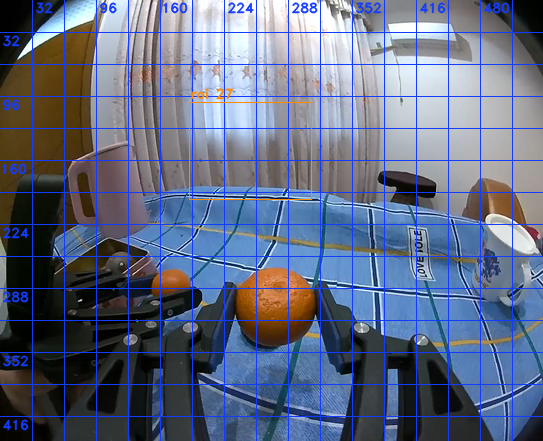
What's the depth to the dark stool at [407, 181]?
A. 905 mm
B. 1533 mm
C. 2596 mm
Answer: B. 1533 mm
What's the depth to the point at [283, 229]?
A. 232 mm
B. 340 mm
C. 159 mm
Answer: B. 340 mm
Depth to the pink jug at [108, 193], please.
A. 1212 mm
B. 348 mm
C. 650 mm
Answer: B. 348 mm
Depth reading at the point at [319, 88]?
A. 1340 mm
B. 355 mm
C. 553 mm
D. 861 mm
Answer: A. 1340 mm
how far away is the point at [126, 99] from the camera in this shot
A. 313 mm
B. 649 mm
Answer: B. 649 mm
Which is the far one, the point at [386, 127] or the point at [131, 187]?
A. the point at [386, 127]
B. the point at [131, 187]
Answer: A. the point at [386, 127]
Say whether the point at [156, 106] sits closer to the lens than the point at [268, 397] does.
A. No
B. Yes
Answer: A. No
